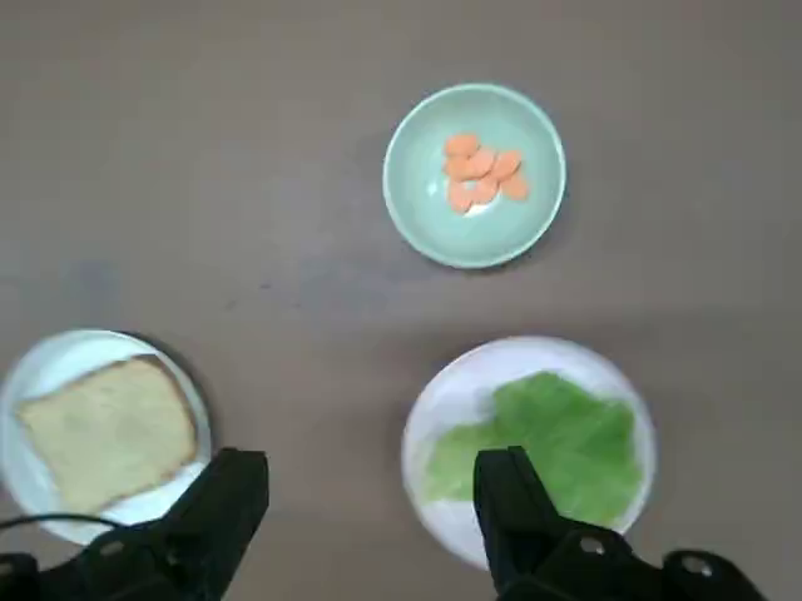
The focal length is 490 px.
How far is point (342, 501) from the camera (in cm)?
40.1
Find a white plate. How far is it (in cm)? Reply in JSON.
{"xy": [455, 397], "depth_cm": 37.6}
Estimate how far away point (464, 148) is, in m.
0.363
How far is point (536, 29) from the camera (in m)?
0.362
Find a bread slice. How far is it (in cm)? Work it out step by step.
Location: (113, 435)
Edge pixels: (86, 374), (141, 491)
Apparent span = √((141 - 86)² + (491 - 374)²) = 129 px
Physical span ≈ 10.6 cm
Depth = focal length · physical span / apparent span = 490 · 10.6 / 129 = 40.3 cm
